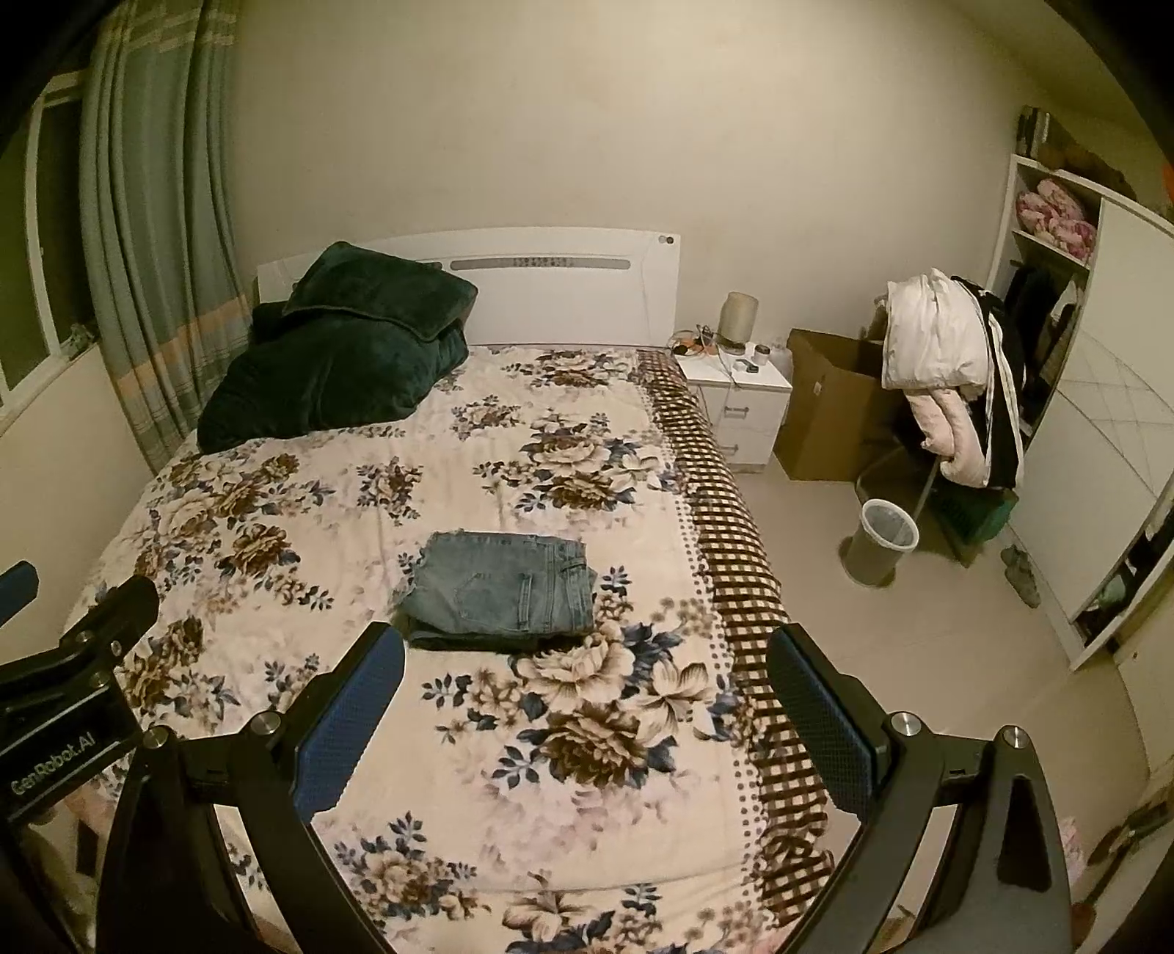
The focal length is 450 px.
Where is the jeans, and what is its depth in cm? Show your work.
Pixel: (483, 591)
Edges: (412, 588), (590, 596)
Span in pixels = sqrt((590 - 412)^2 + (596 - 588)^2) = 178 px
Actual span ≈ 29.5 cm
Distance from the camera = focal length * actual span / span in pixels = 450 * 29.5 / 178 = 74.6 cm
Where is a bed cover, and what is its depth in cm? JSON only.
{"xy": [625, 789], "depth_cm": 54.2}
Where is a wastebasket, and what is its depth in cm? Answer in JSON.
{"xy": [886, 534], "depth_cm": 142.7}
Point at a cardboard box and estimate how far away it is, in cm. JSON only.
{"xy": [837, 428], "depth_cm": 172.9}
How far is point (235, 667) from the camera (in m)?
0.605
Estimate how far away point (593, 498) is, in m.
1.010
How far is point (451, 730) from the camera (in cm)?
59.7
